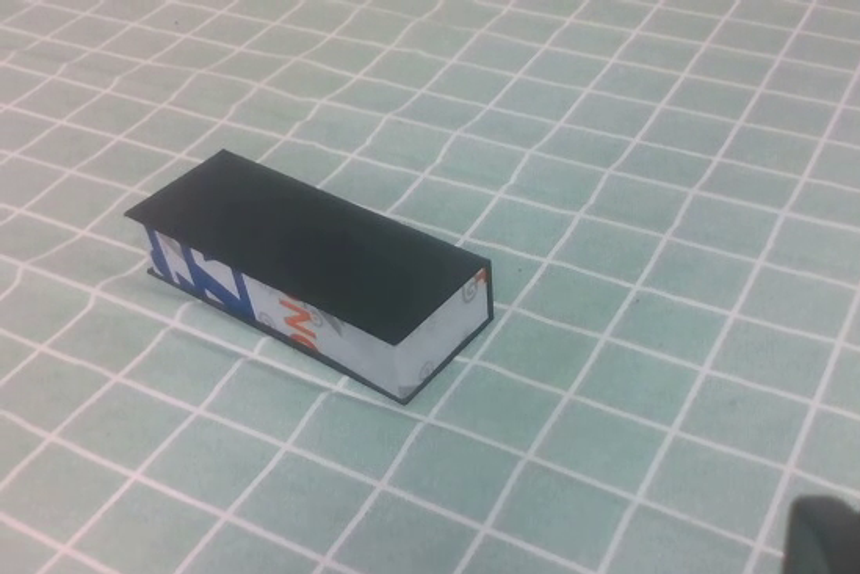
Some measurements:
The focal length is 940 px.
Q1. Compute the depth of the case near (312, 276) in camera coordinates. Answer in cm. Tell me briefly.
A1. Seen from the camera, the case near (312, 276) lies at a depth of 42.0 centimetres.

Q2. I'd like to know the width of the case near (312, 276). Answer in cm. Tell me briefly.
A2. The real-world width of the case near (312, 276) is close to 7.5 centimetres.

